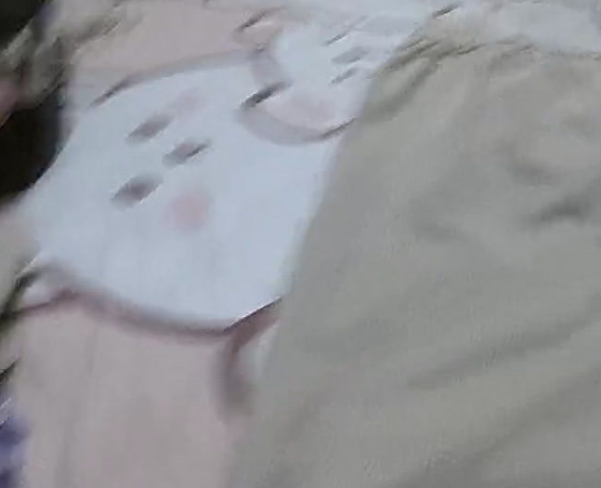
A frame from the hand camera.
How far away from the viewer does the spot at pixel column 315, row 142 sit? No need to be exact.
The camera sees the spot at pixel column 315, row 142 at a depth of 0.42 metres.

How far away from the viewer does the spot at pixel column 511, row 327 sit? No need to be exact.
The camera sees the spot at pixel column 511, row 327 at a depth of 0.29 metres.

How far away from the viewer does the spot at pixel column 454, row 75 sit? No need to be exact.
The camera sees the spot at pixel column 454, row 75 at a depth of 0.47 metres.

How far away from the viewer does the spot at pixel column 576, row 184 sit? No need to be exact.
The camera sees the spot at pixel column 576, row 184 at a depth of 0.40 metres.

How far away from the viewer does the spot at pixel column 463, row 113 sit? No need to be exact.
The camera sees the spot at pixel column 463, row 113 at a depth of 0.44 metres.

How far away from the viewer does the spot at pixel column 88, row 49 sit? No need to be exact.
The camera sees the spot at pixel column 88, row 49 at a depth of 0.58 metres.

